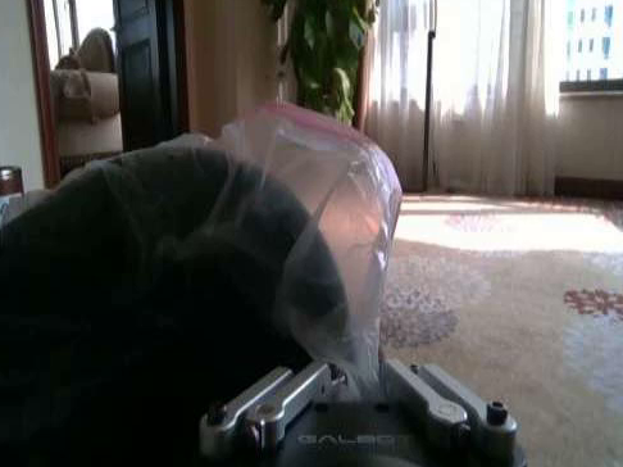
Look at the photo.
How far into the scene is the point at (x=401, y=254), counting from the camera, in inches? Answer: 63.9 inches.
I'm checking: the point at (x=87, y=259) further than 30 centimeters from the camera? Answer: No.
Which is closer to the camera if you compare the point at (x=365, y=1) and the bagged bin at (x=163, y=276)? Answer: The bagged bin at (x=163, y=276).
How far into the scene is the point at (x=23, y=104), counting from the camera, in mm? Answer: 1988 millimeters.
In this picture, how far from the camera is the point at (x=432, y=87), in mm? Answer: 2889 millimeters.
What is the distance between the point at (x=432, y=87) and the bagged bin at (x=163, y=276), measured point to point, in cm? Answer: 294.5 centimeters.
